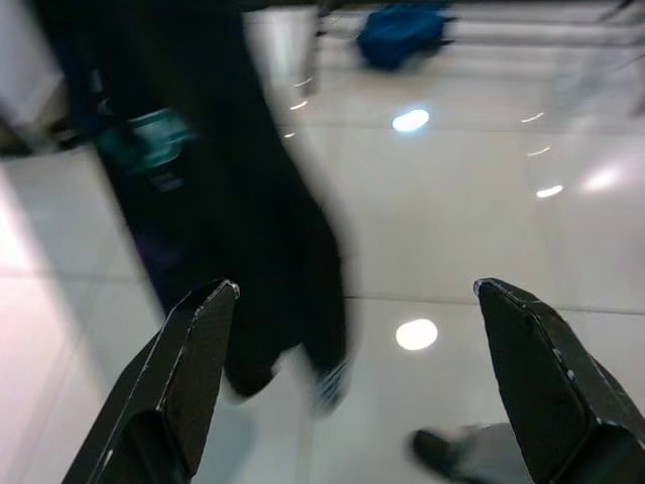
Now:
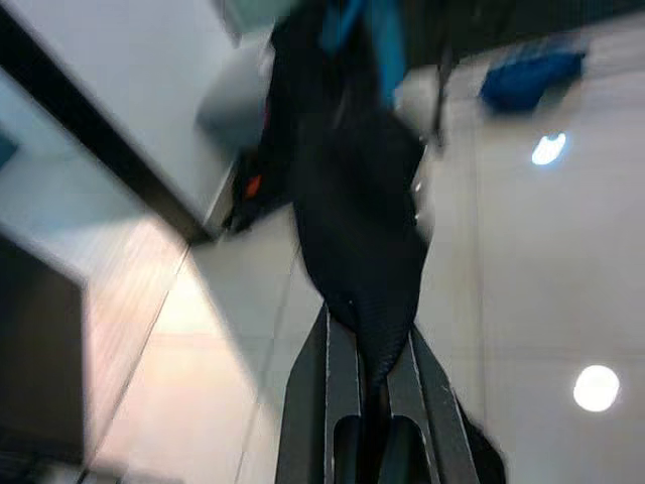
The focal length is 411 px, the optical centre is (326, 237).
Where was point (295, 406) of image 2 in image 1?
on the gripper
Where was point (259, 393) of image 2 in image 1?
[78, 342]
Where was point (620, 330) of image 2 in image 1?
[445, 280]
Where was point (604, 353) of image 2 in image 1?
[432, 299]
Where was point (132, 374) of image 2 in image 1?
out of view
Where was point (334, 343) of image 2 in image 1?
on the gripper
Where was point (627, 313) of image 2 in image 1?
[452, 265]
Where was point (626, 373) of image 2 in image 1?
[444, 318]
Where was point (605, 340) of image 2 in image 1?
[432, 289]
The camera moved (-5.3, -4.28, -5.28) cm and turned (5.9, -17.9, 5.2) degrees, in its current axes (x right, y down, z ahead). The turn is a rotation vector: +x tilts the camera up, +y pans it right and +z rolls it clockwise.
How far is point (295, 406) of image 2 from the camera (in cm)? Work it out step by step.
Match in image 1: it moves with the camera, so can't triangulate
Depth by eye ≈ 7.2 cm
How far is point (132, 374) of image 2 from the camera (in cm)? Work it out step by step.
Match in image 1: out of view, so can't triangulate
Depth by eye ≈ 122.6 cm
